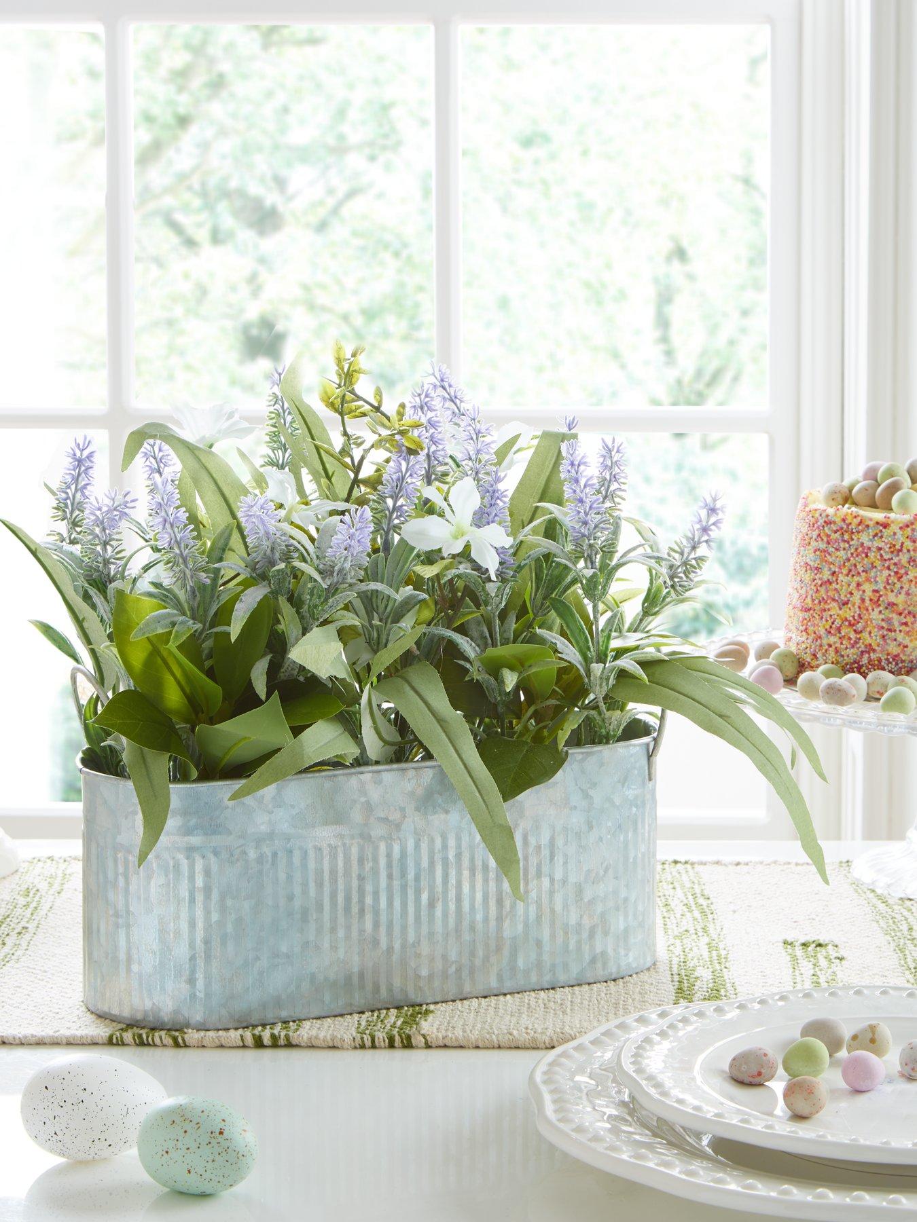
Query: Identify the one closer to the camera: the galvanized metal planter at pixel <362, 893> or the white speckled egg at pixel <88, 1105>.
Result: the white speckled egg
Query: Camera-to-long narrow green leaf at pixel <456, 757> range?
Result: 99.2 centimetres
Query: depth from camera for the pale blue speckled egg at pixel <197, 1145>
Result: 86.8 centimetres
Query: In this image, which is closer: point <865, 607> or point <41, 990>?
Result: point <41, 990>
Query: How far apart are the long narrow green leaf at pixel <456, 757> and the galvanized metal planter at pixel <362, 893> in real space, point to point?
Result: 9.8 centimetres
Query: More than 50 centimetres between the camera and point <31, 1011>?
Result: yes
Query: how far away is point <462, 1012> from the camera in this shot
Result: 105.5 centimetres
